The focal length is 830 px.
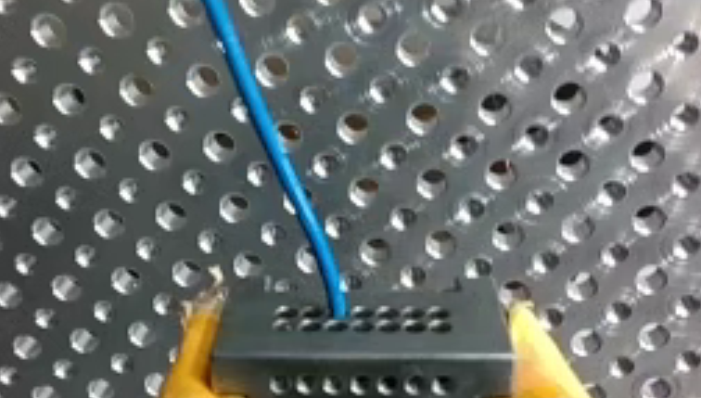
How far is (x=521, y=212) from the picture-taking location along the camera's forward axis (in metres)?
0.25

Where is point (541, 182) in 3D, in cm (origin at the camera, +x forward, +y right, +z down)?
(24.2, 5.5, -0.5)

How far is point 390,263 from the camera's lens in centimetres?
25.6

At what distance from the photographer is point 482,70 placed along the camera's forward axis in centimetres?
23.1

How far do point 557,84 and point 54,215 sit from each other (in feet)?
0.51

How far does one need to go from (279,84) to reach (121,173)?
0.06 metres

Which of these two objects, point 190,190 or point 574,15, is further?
point 190,190

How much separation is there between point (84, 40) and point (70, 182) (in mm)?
44

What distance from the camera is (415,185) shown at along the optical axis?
24.5 cm

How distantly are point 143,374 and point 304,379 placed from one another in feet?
0.59

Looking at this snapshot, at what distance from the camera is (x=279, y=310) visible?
0.402ft

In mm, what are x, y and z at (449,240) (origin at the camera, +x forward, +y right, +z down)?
(254, 30, 13)

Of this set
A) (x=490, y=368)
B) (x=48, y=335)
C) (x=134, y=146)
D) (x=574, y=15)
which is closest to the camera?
(x=490, y=368)

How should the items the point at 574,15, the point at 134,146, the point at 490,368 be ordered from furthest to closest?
1. the point at 134,146
2. the point at 574,15
3. the point at 490,368

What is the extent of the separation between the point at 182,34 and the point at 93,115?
0.122 feet

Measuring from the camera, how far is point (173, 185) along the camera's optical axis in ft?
0.82

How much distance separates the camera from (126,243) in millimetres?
260

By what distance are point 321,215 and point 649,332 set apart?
0.11m

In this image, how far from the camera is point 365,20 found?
0.23 metres

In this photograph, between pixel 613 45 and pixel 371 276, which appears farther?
pixel 371 276

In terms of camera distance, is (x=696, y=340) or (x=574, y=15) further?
(x=696, y=340)

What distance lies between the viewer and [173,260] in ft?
0.86

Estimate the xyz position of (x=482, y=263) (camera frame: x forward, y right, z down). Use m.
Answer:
(0.255, 0.040, 0.020)
